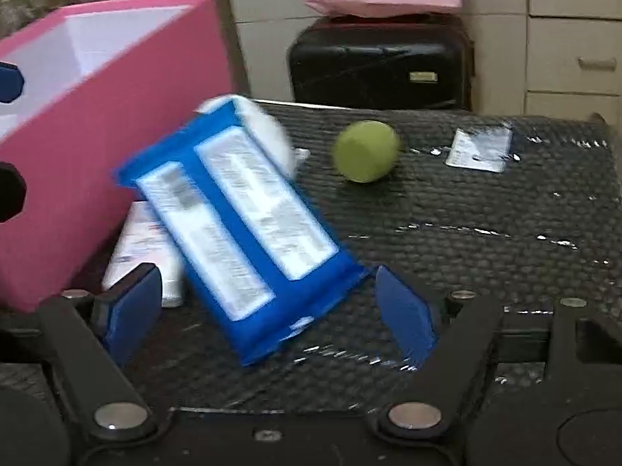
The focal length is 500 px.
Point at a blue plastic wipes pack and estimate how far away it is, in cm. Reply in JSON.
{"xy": [268, 268], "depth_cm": 25.3}
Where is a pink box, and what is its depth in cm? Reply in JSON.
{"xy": [119, 72], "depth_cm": 32.7}
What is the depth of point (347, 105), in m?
0.960
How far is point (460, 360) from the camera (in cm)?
6.9
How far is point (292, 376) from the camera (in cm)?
21.8
